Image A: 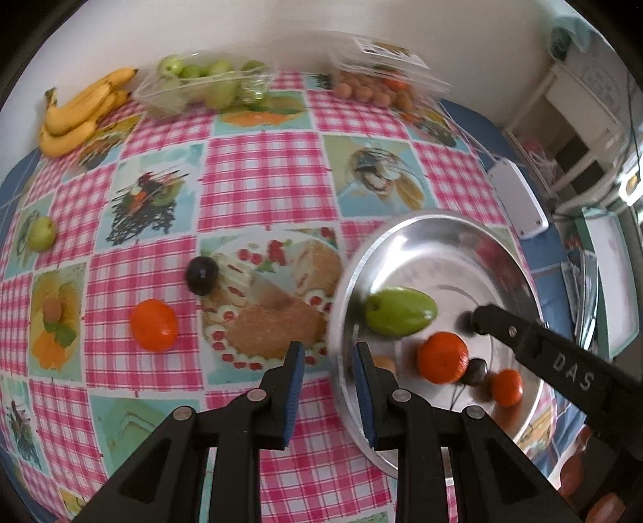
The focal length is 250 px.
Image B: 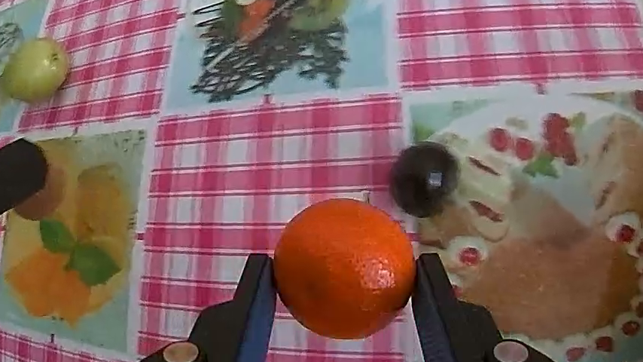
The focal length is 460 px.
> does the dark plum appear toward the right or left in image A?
left
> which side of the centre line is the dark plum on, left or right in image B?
right
